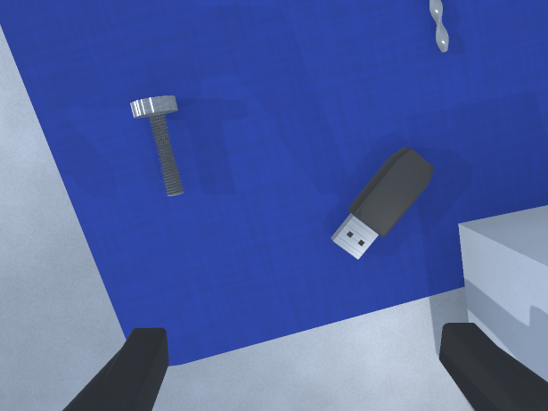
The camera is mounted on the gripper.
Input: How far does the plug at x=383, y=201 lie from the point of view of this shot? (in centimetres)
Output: The camera is 13.1 cm from the plug at x=383, y=201.
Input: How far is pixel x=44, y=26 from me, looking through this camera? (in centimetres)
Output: Depth: 12.5 cm.
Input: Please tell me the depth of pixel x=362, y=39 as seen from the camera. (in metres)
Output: Maybe 0.129 m.
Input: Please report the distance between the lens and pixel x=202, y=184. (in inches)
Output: Its depth is about 5.4 in.
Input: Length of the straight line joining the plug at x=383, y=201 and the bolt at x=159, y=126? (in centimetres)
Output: About 8.0 cm, straight-line.
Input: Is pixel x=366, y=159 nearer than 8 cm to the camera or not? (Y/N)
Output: N
